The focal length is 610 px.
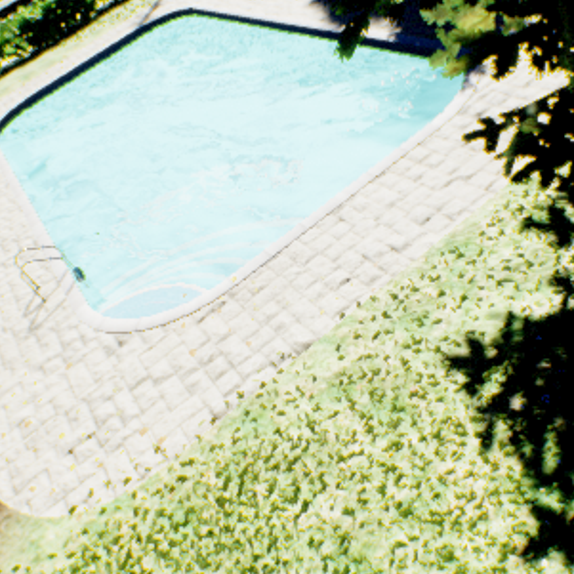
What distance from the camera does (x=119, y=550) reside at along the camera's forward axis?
7928 millimetres

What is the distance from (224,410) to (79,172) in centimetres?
1973

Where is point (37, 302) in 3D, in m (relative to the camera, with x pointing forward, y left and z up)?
(13.36, 5.38, -0.31)

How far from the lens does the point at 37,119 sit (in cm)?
2661

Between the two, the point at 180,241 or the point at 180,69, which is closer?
the point at 180,241

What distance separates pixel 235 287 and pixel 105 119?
66.7 feet

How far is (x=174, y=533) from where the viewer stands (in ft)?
25.6

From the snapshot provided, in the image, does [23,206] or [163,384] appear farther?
[23,206]

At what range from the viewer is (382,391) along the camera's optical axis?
797 cm

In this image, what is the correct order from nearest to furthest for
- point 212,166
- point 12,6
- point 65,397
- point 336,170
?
point 65,397
point 336,170
point 212,166
point 12,6

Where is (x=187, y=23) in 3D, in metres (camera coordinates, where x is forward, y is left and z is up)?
(26.84, 4.38, 11.70)

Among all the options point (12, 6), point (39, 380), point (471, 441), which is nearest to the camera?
point (471, 441)

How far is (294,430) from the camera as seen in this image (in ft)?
26.7

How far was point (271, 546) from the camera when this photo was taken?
7.12 m

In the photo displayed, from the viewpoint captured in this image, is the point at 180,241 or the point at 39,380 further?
the point at 180,241

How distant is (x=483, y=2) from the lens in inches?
308

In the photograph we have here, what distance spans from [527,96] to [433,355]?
6119mm

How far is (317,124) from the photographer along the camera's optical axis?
18.9 metres

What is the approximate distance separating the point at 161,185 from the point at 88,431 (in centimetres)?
1250

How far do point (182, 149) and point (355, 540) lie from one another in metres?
18.2

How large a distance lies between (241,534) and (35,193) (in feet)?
63.5

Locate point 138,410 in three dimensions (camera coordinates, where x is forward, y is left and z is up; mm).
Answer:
(9637, 2303, -1916)

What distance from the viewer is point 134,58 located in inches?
1086
